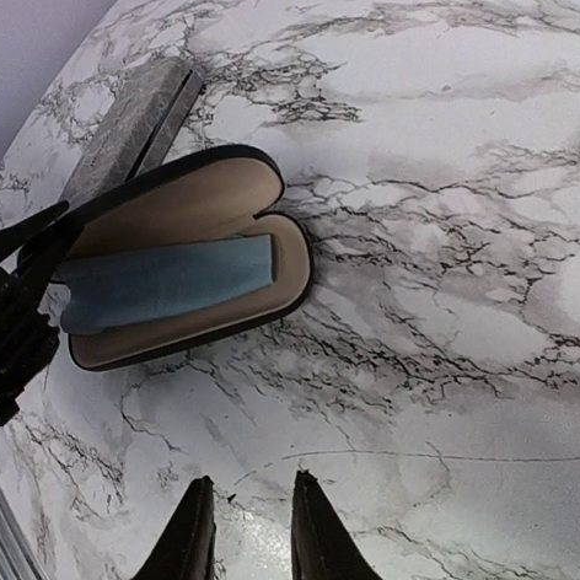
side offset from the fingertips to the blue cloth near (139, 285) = left 6.3 centimeters
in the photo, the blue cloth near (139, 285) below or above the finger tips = above
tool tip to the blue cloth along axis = 15.3 centimeters
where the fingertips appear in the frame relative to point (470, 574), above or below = above
